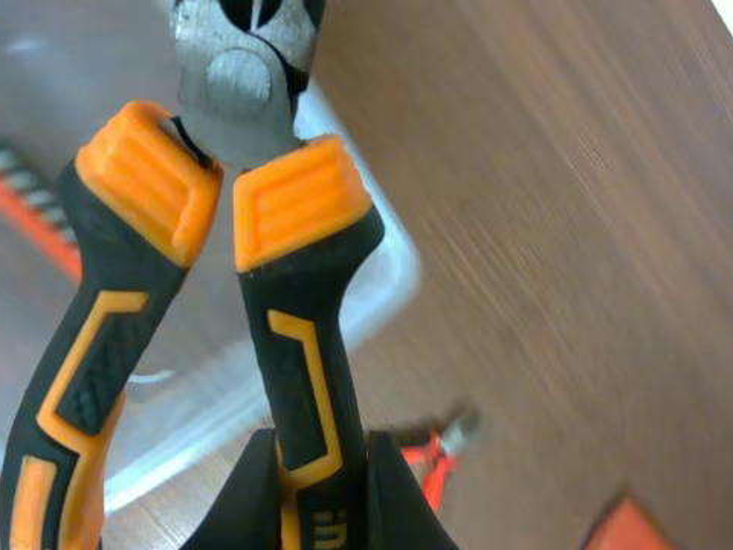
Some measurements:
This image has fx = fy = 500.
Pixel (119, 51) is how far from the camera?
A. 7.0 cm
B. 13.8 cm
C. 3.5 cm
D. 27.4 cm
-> D
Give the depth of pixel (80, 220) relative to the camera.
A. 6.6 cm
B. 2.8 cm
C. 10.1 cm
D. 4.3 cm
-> A
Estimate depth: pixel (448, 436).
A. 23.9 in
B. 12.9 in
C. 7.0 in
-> B
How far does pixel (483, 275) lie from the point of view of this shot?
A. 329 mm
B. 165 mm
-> A
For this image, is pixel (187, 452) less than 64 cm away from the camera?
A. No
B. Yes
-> B
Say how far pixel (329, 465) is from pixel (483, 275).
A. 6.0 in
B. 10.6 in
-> B
